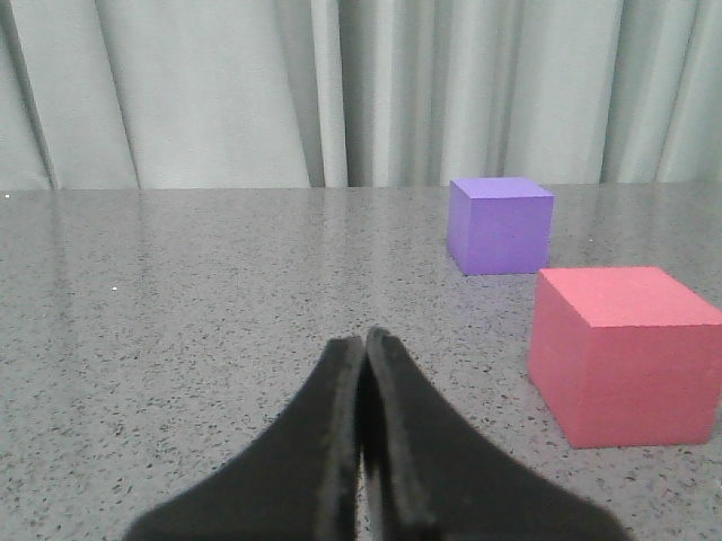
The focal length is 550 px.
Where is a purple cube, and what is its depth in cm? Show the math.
Pixel: (500, 216)
Endpoints: (448, 225), (549, 225)
Apparent span = 549 − 448 = 101 px
True span ≈ 7.9 cm
Distance = focal length × true span / apparent span = 550 × 7.9 / 101 = 43.0 cm
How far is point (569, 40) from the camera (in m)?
0.626
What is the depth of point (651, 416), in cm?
23.4
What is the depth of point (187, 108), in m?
0.627
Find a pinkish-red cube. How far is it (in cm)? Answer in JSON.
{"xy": [625, 355], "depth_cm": 22.3}
